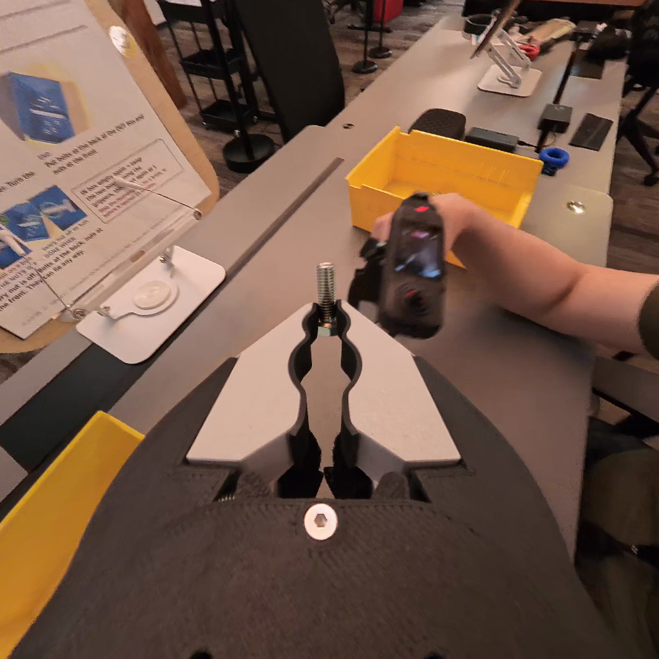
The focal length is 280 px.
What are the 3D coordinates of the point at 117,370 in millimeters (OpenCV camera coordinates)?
(-325, 64, 425)

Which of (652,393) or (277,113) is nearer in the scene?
(652,393)

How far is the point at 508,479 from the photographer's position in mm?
60

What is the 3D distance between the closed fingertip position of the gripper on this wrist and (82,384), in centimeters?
46.4

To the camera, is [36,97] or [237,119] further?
[237,119]

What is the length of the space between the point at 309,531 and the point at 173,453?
38 millimetres

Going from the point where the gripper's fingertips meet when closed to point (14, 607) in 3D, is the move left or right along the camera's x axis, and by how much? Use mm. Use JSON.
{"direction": "left", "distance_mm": 305}

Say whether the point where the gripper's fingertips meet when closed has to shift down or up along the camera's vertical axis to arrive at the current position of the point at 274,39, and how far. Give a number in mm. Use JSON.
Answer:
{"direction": "up", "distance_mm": 812}

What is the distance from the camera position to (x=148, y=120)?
33.7cm

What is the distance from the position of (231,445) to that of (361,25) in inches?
197.13

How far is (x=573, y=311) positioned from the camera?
0.375 metres

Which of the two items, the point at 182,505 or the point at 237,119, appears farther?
the point at 237,119

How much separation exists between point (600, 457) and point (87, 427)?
705 mm

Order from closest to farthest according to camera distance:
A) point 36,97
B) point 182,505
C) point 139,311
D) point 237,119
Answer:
point 182,505
point 36,97
point 139,311
point 237,119

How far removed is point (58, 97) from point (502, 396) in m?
0.613

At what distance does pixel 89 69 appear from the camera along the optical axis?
0.943 feet

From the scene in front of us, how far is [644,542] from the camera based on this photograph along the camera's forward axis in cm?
30.9

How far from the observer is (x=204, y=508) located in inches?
2.07

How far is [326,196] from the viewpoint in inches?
24.68

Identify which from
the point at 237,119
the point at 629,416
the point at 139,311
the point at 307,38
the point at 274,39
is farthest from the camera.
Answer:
the point at 237,119

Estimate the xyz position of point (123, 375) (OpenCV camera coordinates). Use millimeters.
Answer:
(-314, 70, 422)

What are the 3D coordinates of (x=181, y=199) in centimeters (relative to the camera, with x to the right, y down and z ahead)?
(-20.4, -17.8, 38.0)

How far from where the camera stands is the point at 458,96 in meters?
0.914

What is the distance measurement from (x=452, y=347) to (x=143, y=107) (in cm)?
51.4

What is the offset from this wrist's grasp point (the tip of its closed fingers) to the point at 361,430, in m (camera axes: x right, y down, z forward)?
(0.009, 0.040, -0.082)

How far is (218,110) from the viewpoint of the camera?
2219 millimetres

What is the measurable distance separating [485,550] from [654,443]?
113.0 centimetres
